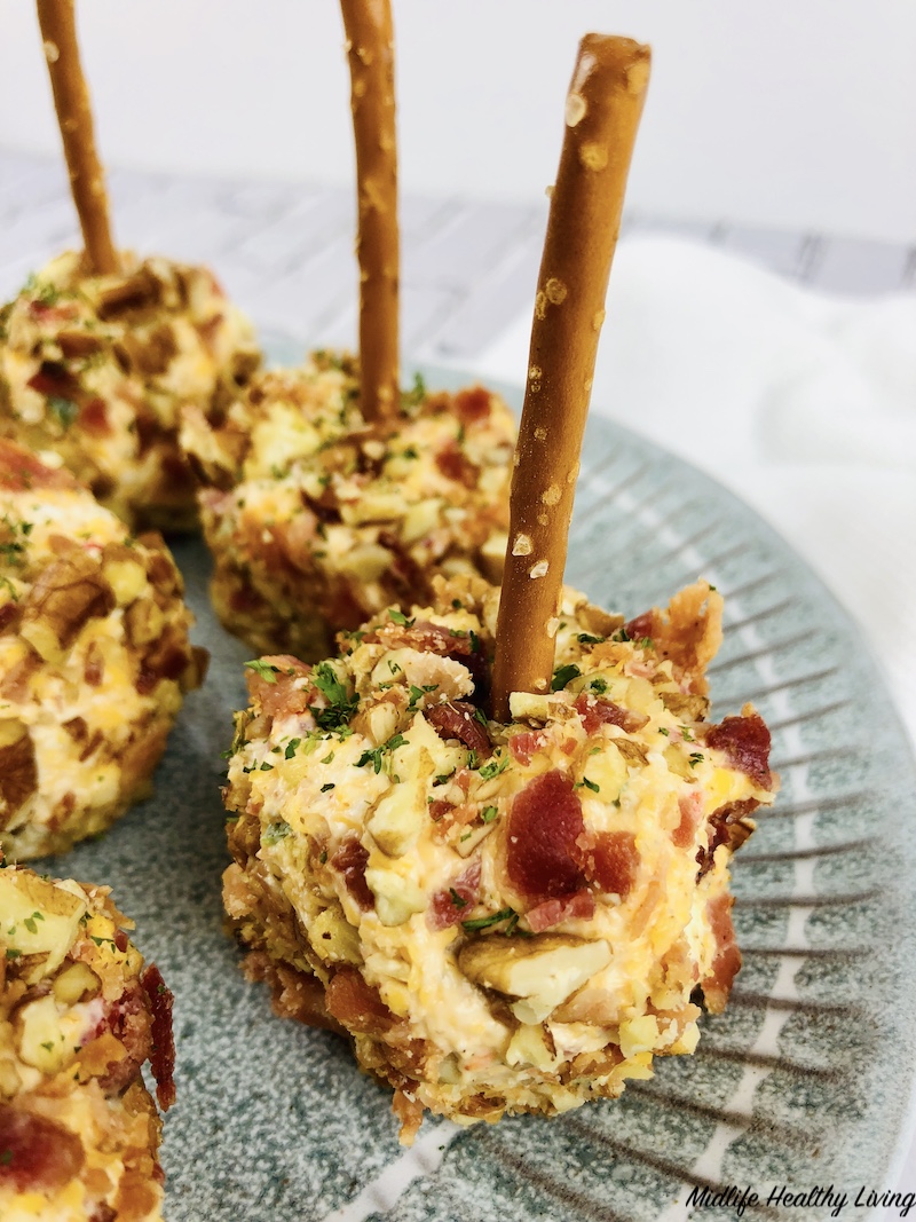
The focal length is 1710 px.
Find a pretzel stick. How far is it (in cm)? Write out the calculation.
Location: (567, 357)
Opposite edges: (508, 718), (610, 39)
Span in the image = sqrt((610 - 508)**2 + (718 - 39)**2) = 687 px
Real span ~ 5.3 cm
Depth = focal length * real span / span in the image = 1710 * 5.3 / 687 = 13.2 cm
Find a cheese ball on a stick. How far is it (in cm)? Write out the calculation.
Location: (506, 814)
Opposite edges: (455, 1113), (625, 44)
Span in the image = sqrt((625 - 455)**2 + (1113 - 44)**2) = 1082 px
Real span ~ 9.0 cm
Depth = focal length * real span / span in the image = 1710 * 9.0 / 1082 = 14.2 cm
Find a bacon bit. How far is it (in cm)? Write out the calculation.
Location: (162, 1035)
Opposite edges: (154, 963), (167, 1110)
Span in the image = sqrt((167 - 154)**2 + (1110 - 963)**2) = 148 px
Real span ~ 1.3 cm
Depth = focal length * real span / span in the image = 1710 * 1.3 / 148 = 15.0 cm
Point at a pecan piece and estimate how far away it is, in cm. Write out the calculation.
Location: (64, 605)
Opposite edges: (34, 648), (93, 561)
Span in the image = sqrt((93 - 34)**2 + (648 - 561)**2) = 105 px
Real span ~ 1.0 cm
Depth = focal length * real span / span in the image = 1710 * 1.0 / 105 = 16.3 cm
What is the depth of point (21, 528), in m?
0.172
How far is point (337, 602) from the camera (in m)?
0.188
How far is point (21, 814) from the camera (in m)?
0.167
